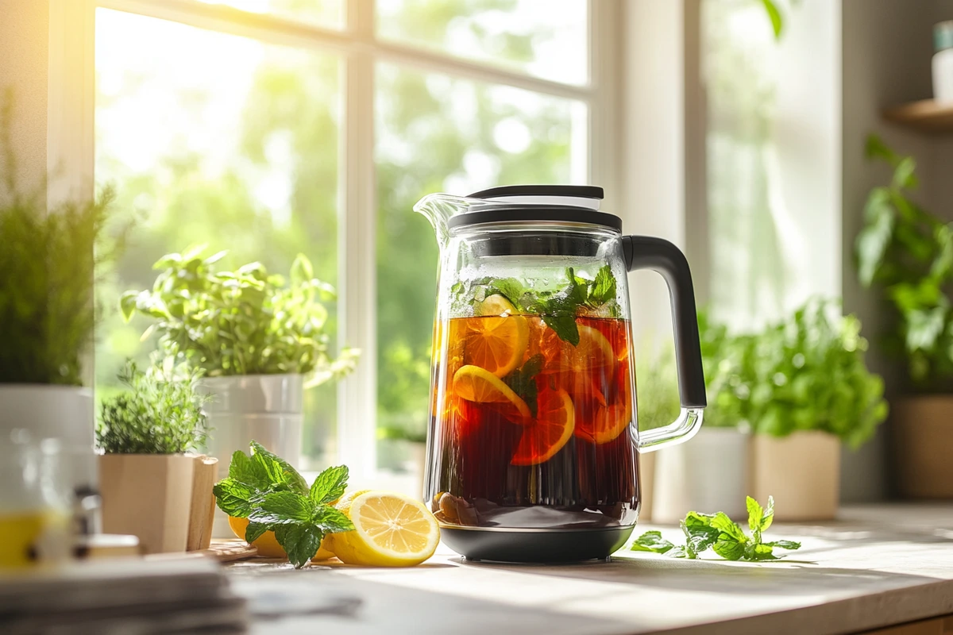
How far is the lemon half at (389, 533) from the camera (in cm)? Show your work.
Edge pixels: (325, 538), (439, 538)
Physical span ≈ 11.4 cm
Apparent span = 439 − 325 = 114 px
Focal length ≈ 1020 px
Distance = focal length × physical span ÷ apparent span = 1020 × 11.4 ÷ 114 = 102.0 cm
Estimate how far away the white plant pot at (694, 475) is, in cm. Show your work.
Edge pixels: (653, 475), (748, 475)
Physical span ≈ 15.5 cm
Apparent span = 748 − 653 = 95 px
Distance = focal length × physical span ÷ apparent span = 1020 × 15.5 ÷ 95 = 166.4 cm
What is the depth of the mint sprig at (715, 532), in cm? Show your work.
Edge pixels: (631, 550), (800, 542)
Physical span ≈ 17.9 cm
Apparent span = √((800 − 631)² + (550 − 542)²) = 169 px
Distance = focal length × physical span ÷ apparent span = 1020 × 17.9 ÷ 169 = 108.0 cm
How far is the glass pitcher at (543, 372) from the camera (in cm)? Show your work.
Edge pixels: (560, 185), (560, 561)
Physical span ≈ 36.2 cm
Apparent span = 561 − 185 = 376 px
Distance = focal length × physical span ÷ apparent span = 1020 × 36.2 ÷ 376 = 98.2 cm
